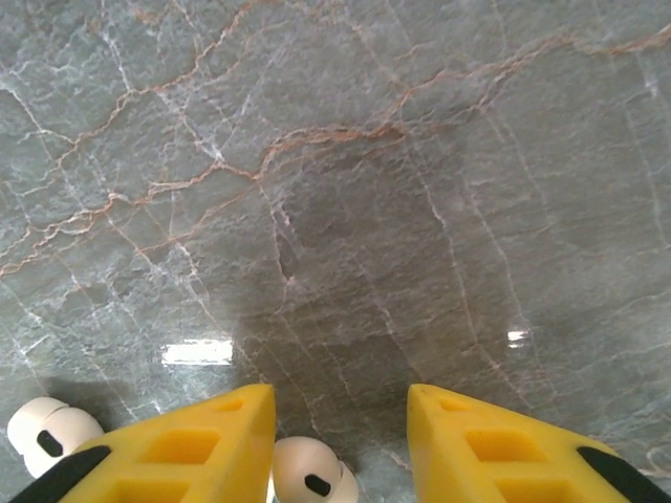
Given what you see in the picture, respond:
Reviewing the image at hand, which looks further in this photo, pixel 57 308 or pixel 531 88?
pixel 57 308

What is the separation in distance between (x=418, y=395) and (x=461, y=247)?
3.1cm

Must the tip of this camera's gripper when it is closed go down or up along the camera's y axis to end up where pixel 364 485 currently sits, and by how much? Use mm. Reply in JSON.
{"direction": "down", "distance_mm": 22}

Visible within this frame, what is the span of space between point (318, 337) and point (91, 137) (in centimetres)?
6.5

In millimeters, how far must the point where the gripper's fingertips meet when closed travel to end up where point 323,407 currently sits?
5

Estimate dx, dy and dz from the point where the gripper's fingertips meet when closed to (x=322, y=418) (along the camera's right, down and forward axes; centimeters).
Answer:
(-0.4, 0.5, 0.2)

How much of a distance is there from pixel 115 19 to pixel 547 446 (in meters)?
0.110

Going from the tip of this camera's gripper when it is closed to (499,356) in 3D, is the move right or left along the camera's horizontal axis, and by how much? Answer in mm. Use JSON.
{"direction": "right", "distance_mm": 34}

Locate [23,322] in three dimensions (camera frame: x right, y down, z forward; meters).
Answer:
(-0.077, 0.018, 0.099)

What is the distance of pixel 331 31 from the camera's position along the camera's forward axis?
0.252 ft

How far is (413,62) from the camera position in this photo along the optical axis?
0.251 ft

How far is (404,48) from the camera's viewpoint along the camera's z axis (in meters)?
0.076

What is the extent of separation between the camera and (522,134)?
7.7 cm

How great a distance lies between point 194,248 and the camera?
0.090 metres

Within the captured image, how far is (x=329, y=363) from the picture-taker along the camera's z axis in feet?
0.303

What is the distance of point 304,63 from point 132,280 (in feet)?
0.200

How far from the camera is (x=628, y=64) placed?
72 millimetres

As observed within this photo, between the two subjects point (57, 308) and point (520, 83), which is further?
point (57, 308)

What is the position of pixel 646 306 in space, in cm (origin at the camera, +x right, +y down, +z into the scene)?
(6.2, 1.2, 8.1)

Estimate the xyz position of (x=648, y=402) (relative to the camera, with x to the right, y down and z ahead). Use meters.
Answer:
(0.065, 0.033, 0.086)

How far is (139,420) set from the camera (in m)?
0.102

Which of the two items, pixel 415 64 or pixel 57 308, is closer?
pixel 415 64

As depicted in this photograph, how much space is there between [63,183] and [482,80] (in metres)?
0.090

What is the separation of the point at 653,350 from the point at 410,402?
5.1cm

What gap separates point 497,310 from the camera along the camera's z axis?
0.279 feet
